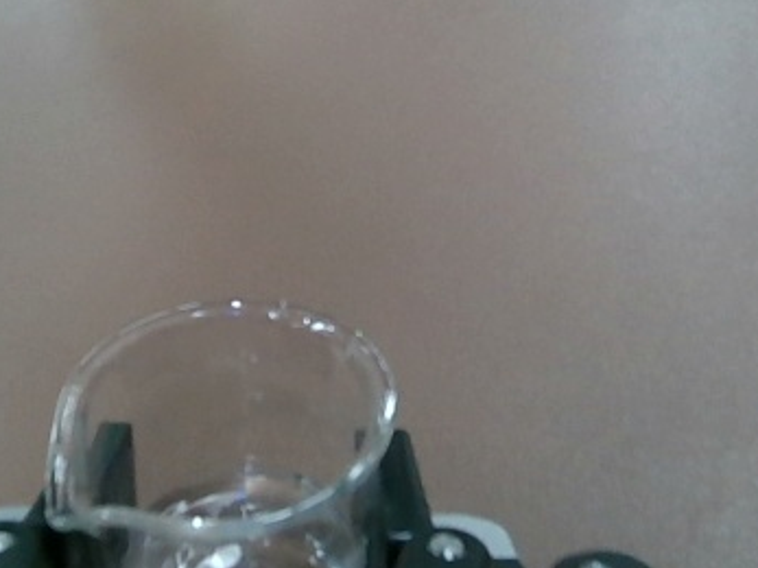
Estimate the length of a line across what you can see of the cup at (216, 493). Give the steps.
True size ≈ 5.1 cm
Opposite edges: (46, 493), (374, 493)
Size in the image = 374 − 46 = 328 px
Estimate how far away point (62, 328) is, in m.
0.23
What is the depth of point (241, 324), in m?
0.18
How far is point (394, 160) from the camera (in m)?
0.28
